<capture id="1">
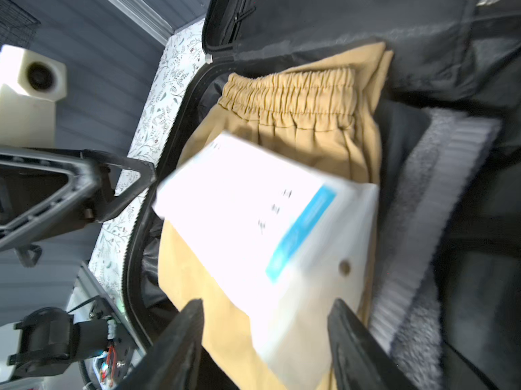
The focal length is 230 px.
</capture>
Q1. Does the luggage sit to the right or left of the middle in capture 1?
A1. right

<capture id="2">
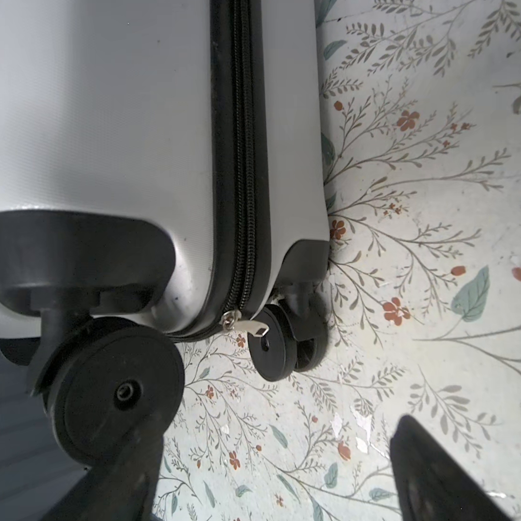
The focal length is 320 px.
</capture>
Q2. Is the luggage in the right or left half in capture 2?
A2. left

